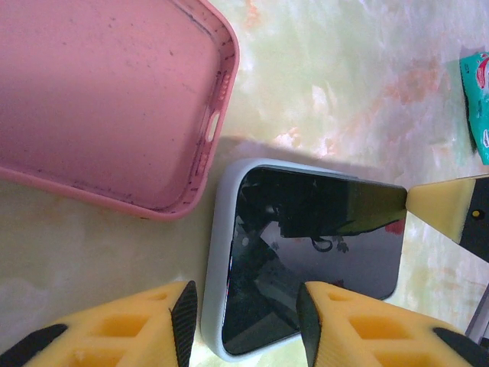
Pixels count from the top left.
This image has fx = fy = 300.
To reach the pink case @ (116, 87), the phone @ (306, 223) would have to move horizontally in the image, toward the left.
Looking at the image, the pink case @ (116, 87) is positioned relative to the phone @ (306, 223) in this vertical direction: up.
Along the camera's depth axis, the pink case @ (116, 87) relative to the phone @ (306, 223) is closer.
